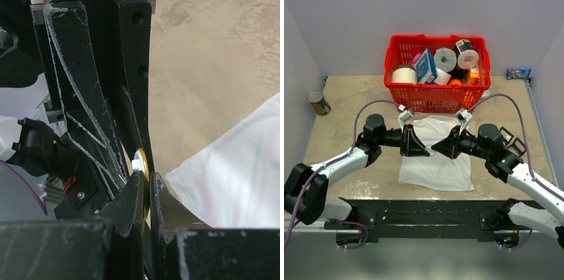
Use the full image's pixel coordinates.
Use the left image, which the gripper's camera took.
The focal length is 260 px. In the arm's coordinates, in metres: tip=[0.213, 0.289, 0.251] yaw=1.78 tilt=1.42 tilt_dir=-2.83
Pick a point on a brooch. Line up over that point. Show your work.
Brooch: pixel (141, 160)
Where the gripper would land: (251, 236)
Offset right in the image: about -0.005 m
Offset up in the image: about 0.012 m
Image right, in the arm's axes = (cos(yaw), sin(yaw)) = (cos(1.78), sin(1.78)) = (-0.208, 0.978)
Image up, in the arm's axes = (-sin(yaw), cos(yaw)) = (-0.978, -0.208)
Move = offset right * image right + offset up * image up = -0.005 * (-0.208, 0.978) + 0.012 * (-0.978, -0.208) = (-0.011, -0.007) m
Target = tip + move = (0.213, 0.289) + (-0.011, -0.007) = (0.202, 0.282) m
Distance to move = sqrt((-0.011)^2 + (-0.007)^2) = 0.013 m
Already lined up (within 0.02 m)? 0.013 < 0.02, so yes
